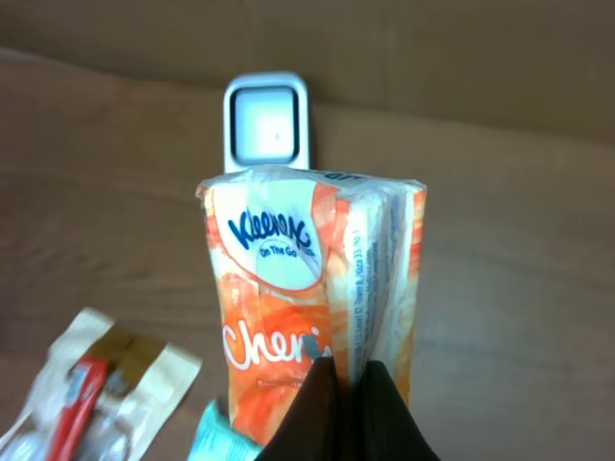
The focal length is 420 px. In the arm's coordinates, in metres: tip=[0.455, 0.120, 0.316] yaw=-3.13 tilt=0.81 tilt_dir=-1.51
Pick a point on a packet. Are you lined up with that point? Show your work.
Packet: at (342, 273)
Where the gripper would land if it went straight down: (354, 380)
Offset right in the picture ≈ -0.002 m
Offset up in the picture ≈ 0.020 m
Picture right, in the arm's axes = (cos(yaw), sin(yaw)) = (cos(-3.13), sin(-3.13)) = (-1.000, -0.012)
Picture up, in the arm's axes = (-sin(yaw), cos(yaw)) = (0.012, -1.000)
Move = offset right * picture right + offset up * picture up = -0.002 * (-1.000, -0.012) + 0.020 * (0.012, -1.000) = (0.002, -0.020) m
Target = tip + move = (0.455, 0.120) + (0.002, -0.020) = (0.457, 0.100) m
Length of the move = sqrt(0.002^2 + (-0.020)^2) = 0.02010 m
Lined up (within 0.02 m)? 0.02010 >= 0.02, so no
